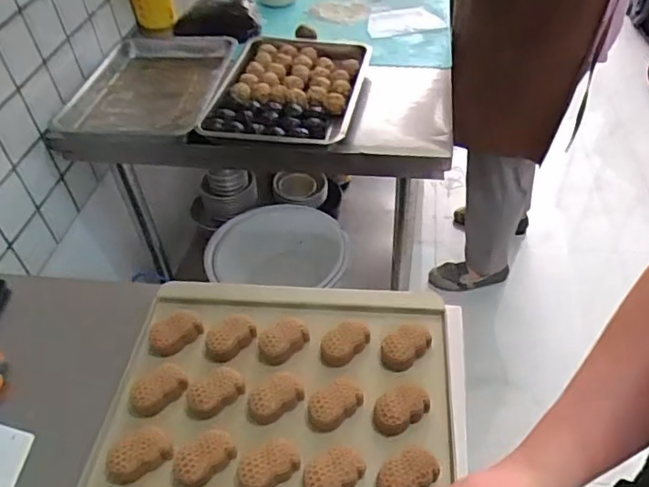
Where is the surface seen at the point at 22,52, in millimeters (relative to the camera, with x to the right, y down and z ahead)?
(-588, -372, 1115)

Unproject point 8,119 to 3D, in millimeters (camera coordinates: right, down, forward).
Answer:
(-575, -227, 1044)

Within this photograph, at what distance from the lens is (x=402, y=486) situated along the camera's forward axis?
1.880 ft

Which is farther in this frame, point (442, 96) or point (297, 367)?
point (442, 96)

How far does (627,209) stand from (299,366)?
6.427ft

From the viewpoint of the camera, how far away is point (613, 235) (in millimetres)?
2201

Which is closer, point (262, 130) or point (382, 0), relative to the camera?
point (262, 130)

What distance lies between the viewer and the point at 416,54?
1210 millimetres

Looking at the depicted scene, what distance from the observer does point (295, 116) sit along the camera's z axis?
1.066 m

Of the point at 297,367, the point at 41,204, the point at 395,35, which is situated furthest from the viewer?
the point at 395,35

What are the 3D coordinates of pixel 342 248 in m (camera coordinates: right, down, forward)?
(0.053, 0.015, 1.641)

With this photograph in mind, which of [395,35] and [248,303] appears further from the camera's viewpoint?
[395,35]

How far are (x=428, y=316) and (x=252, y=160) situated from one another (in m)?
0.510

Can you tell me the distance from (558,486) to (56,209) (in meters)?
1.099

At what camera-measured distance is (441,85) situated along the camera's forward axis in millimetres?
1196

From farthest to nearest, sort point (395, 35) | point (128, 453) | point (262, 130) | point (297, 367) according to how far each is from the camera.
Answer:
1. point (395, 35)
2. point (262, 130)
3. point (297, 367)
4. point (128, 453)

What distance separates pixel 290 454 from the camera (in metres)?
0.608

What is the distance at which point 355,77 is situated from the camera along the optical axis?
1.129 m

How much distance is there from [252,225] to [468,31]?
2.483 ft

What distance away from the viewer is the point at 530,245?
198.9cm

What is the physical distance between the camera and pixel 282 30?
1240 millimetres

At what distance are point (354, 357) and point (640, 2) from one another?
7.163 feet

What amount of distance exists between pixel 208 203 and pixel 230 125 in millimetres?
707
